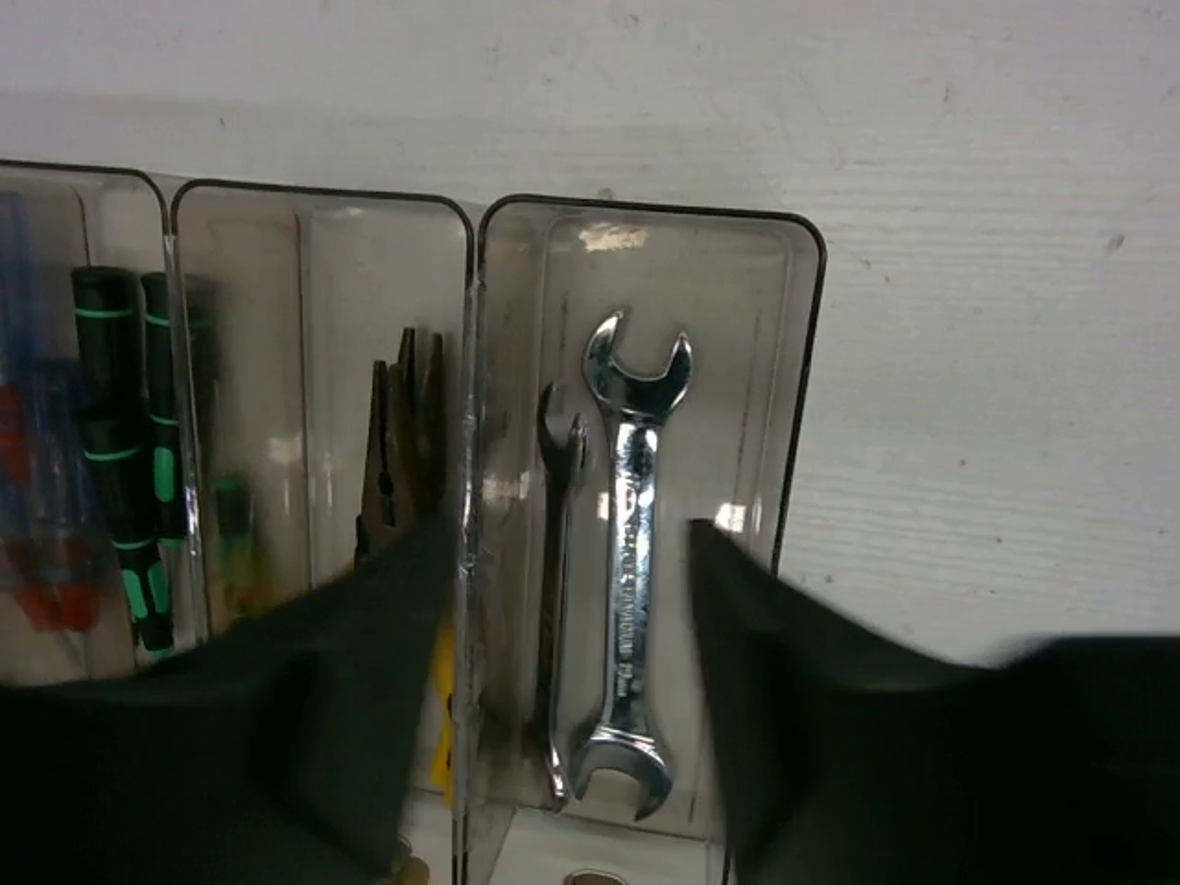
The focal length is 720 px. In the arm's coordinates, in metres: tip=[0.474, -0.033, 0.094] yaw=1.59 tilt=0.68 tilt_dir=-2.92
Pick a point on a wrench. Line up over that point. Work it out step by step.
Wrench: pixel (563, 460)
Where the gripper would land: (619, 448)
Gap right in the picture ≈ -0.019 m
Gap up in the picture ≈ -0.005 m
Picture right, in the arm's axes = (cos(yaw), sin(yaw)) = (cos(1.59), sin(1.59)) = (-0.019, 1.000)
Picture up, in the arm's axes = (-sin(yaw), cos(yaw)) = (-1.000, -0.019)
Move = gap right × picture right + gap up × picture up = -0.019 × (-0.019, 1.000) + (-0.005) × (-1.000, -0.019) = (0.005, -0.019) m
Goal = tip + move = (0.474, -0.033) + (0.005, -0.019) = (0.479, -0.052) m
Distance to move = √(0.005² + (-0.019)²) = 0.01965 m
Already lined up (within 0.02 m)? 0.01965 < 0.02, so yes
